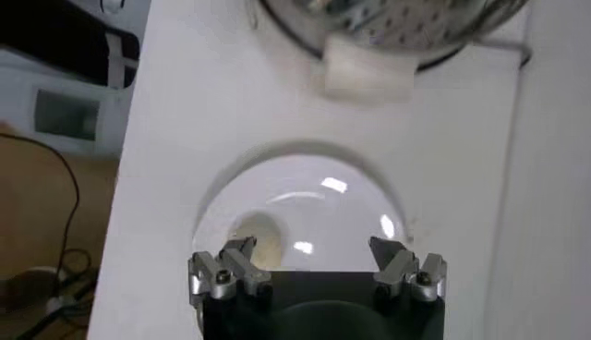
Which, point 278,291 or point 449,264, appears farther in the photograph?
point 449,264

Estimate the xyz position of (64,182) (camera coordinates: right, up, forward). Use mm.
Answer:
(-733, -35, 935)

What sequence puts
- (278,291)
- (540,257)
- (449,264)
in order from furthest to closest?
(449,264) → (540,257) → (278,291)

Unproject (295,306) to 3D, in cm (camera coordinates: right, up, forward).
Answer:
(-0.2, -6.1, 13.6)

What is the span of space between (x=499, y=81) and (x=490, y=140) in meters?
0.10

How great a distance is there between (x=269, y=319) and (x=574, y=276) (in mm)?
425

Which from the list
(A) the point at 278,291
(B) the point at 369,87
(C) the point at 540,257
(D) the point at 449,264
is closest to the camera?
(A) the point at 278,291

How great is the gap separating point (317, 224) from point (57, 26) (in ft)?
2.58

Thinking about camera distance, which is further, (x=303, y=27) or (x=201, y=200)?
(x=201, y=200)

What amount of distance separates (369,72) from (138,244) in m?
0.38

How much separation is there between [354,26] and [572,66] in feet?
1.14

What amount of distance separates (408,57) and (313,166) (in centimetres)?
20.5

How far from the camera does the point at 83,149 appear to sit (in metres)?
0.89

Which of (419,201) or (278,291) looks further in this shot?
(419,201)

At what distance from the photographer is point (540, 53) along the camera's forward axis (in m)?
0.48

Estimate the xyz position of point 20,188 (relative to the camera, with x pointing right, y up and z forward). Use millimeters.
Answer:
(-853, -51, 919)

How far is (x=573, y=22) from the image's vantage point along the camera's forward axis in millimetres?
439

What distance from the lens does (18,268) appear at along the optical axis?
0.92 meters

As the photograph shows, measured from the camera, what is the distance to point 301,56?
451 millimetres

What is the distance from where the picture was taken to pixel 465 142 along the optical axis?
1.578 feet

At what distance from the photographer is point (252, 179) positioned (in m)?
0.42

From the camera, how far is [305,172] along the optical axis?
0.43 metres

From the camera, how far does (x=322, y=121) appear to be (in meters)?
0.45
